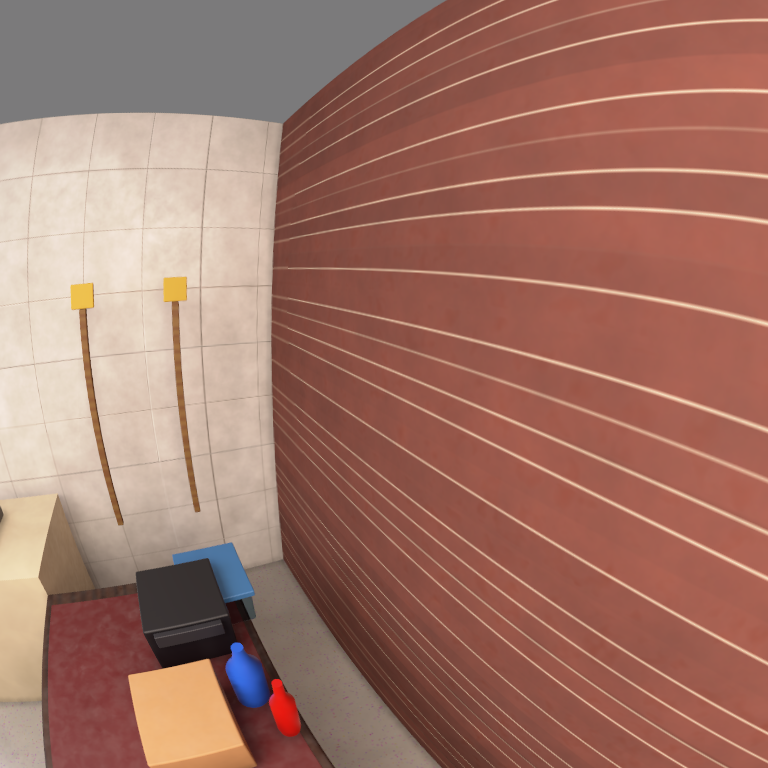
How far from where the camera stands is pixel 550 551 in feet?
2.273

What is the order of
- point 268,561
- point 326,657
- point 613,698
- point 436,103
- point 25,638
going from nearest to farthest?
point 613,698
point 436,103
point 25,638
point 326,657
point 268,561

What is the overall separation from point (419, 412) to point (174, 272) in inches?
55.62

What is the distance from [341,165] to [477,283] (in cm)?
78.7

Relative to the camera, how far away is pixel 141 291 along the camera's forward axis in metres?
1.576

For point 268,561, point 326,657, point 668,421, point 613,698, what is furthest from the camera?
point 268,561

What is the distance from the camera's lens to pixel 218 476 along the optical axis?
2.045m

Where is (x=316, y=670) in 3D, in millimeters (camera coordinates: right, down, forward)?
(-347, 1472, 1605)

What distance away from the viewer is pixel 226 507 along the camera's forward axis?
2117mm

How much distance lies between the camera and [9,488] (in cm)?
132.9

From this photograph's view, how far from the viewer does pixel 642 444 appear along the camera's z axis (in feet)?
1.729

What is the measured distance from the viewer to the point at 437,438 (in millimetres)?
966

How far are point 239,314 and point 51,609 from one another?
64.16 inches

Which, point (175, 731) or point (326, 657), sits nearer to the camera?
point (175, 731)

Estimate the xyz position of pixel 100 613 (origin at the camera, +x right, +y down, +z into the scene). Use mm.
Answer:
(-1015, 821, 960)

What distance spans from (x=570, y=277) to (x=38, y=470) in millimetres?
2362

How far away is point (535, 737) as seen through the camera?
69.7 cm

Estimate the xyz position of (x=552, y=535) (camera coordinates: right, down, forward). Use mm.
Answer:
(337, 303, 689)

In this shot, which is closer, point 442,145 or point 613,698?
point 613,698

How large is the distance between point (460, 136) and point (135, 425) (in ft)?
6.246

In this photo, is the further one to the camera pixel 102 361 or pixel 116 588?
pixel 102 361

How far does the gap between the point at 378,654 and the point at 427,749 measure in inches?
21.10

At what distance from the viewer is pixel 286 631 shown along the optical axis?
1839 mm
